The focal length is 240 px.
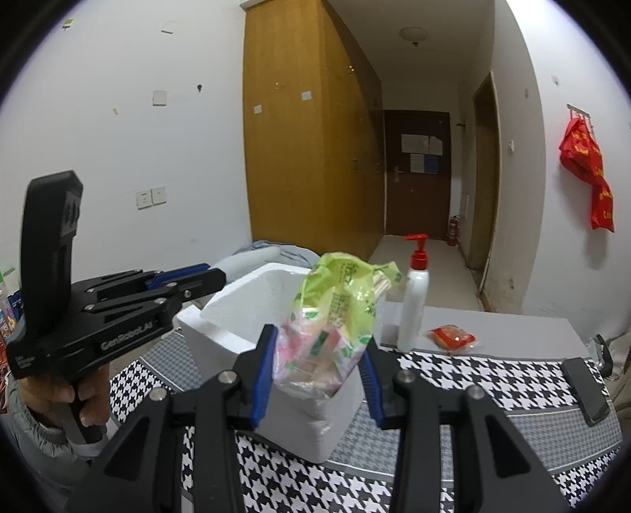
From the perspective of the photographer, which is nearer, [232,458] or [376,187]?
[232,458]

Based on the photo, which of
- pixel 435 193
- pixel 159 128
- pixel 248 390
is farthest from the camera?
pixel 435 193

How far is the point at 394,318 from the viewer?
1.571ft

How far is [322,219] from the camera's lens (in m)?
1.455

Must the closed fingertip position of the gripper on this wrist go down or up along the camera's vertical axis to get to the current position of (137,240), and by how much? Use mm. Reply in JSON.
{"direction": "up", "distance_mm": 168}

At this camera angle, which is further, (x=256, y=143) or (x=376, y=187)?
(x=376, y=187)

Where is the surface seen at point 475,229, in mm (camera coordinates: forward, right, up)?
(2287, 1801, 439)

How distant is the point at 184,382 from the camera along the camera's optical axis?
32.4cm

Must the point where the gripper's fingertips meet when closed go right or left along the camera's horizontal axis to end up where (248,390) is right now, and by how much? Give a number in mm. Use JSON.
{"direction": "left", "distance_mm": 24}

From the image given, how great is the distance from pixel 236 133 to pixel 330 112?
633mm

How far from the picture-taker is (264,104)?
129.1 centimetres

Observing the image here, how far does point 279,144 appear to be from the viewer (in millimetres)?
1370

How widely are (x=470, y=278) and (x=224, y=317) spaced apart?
267.1cm

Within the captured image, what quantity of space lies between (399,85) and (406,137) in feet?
2.970

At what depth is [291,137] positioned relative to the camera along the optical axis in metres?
1.323

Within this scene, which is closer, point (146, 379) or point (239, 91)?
point (146, 379)

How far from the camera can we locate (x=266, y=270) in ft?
1.097

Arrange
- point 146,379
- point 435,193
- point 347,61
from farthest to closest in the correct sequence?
point 435,193 > point 347,61 > point 146,379

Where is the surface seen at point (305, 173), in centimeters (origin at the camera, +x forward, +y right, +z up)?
(138.3, -6.6, 57.7)

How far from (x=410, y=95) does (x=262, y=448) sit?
4.133m

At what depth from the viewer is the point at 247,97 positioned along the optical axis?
1.313 meters

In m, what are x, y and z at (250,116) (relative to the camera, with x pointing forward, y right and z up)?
(1.364, -0.446, 1.031)

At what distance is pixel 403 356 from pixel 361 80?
102.27 inches

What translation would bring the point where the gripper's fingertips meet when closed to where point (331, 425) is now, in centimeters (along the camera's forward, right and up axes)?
(5.5, 1.3, -10.4)

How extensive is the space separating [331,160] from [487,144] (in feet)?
6.161

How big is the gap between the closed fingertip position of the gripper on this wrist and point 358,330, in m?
0.034

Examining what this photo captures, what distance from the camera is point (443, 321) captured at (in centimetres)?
44.5
